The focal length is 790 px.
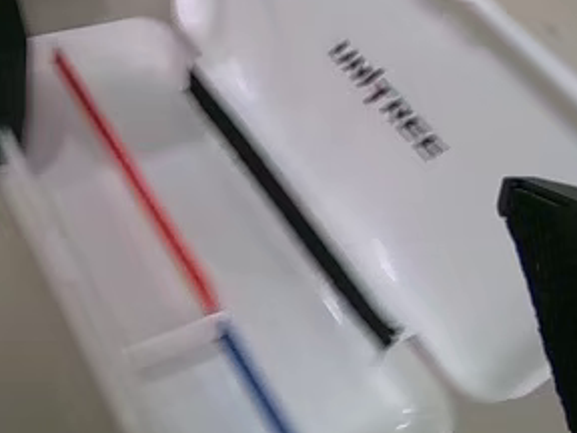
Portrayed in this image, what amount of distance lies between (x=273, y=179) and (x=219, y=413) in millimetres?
100

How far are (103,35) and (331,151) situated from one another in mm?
117

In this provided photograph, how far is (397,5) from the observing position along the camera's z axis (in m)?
0.27

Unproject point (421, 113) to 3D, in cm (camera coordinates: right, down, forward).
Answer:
(4.4, -3.5, 27.5)

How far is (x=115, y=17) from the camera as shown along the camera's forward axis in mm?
355

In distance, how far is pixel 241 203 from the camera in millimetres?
309

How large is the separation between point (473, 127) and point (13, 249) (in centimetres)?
15.5

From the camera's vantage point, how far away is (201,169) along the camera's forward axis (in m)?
0.31

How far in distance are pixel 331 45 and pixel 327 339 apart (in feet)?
0.35

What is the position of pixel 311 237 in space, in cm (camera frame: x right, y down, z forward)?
(0.8, 0.7, 30.4)

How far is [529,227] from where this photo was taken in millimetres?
102

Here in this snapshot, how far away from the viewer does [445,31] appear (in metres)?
0.26

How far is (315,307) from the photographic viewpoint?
11.43 inches

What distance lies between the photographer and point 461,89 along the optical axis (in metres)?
0.26

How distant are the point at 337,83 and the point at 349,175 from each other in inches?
1.37

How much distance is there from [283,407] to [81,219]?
0.306 feet

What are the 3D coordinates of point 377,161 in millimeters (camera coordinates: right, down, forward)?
(31, -20, 293)

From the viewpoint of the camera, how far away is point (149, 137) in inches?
12.35
